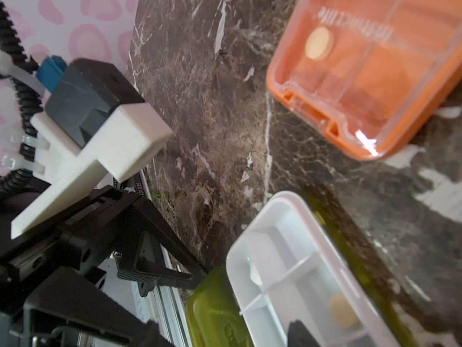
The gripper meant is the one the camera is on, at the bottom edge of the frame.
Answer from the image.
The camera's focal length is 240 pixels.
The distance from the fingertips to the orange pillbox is 11 cm.
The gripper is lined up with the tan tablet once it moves 5 cm to the right and 0 cm up.
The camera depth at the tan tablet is 10 cm.
